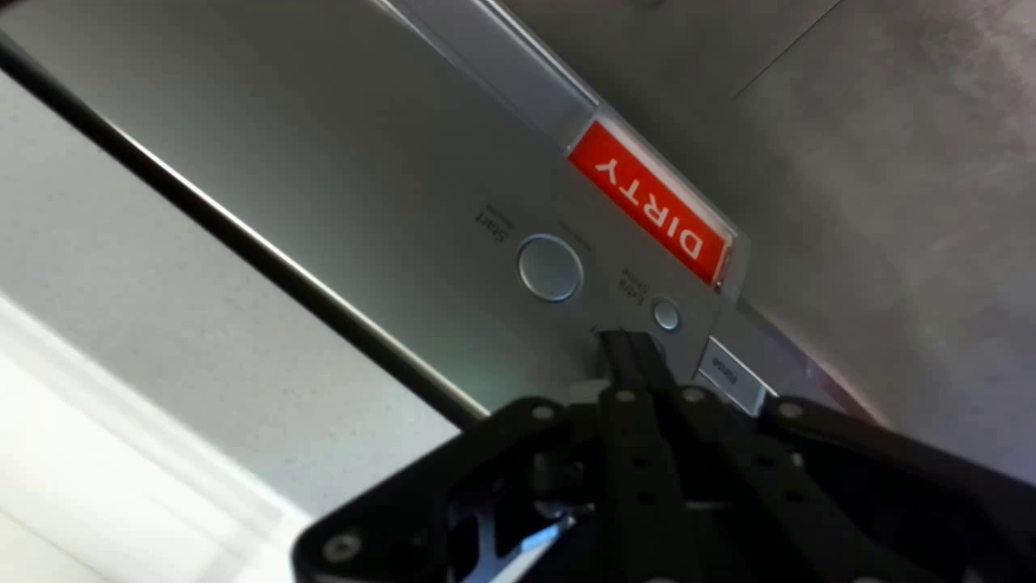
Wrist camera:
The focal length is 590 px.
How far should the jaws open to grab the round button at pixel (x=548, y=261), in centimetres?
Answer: 2.1
